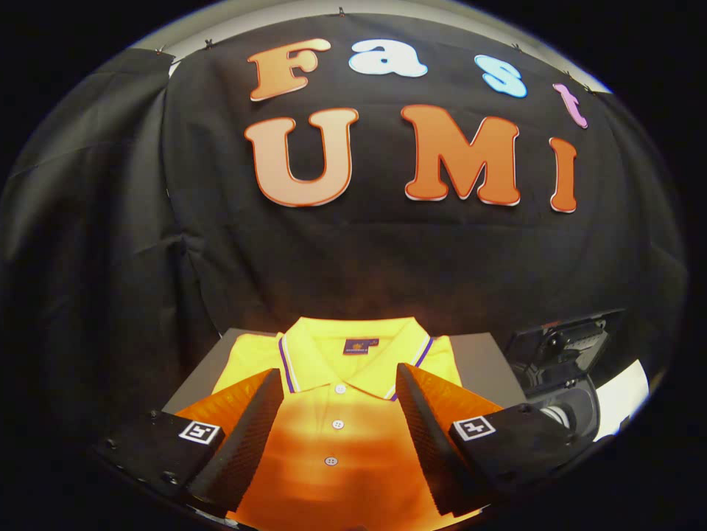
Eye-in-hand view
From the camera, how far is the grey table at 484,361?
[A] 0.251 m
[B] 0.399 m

A

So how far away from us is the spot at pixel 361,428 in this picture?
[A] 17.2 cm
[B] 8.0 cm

A

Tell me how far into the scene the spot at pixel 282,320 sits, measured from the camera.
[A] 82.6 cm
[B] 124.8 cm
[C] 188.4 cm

A

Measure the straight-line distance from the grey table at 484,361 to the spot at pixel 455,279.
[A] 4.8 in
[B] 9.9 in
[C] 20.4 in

C

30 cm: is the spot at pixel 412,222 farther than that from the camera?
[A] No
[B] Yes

B

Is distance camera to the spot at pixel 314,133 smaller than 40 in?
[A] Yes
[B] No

A

